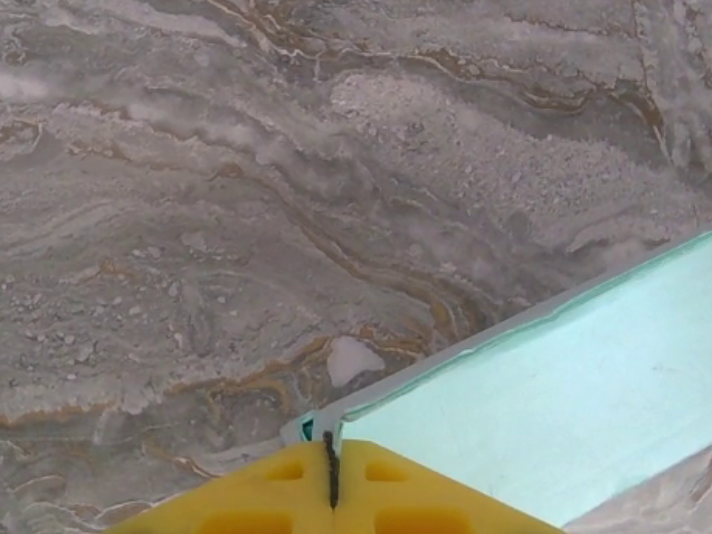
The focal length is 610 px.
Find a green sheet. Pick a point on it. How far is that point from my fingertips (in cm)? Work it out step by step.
Where the fingertips would meet: pixel (332, 478), depth ≈ 9.3 cm
Green sheet: pixel (584, 396), depth ≈ 12.7 cm
Ahead = object depth − fingertip depth = 12.7 − 9.3 = 3.4 cm
Right of the fingertips ≈ 5.3 cm
Down from the fingertips ≈ -0.4 cm
Total distance = √(ahead² + right² + down²) = √(3.4² + 5.3² + (-0.4)²) = 6.3 cm
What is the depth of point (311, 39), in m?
0.284
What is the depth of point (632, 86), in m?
0.306
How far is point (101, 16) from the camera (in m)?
0.269
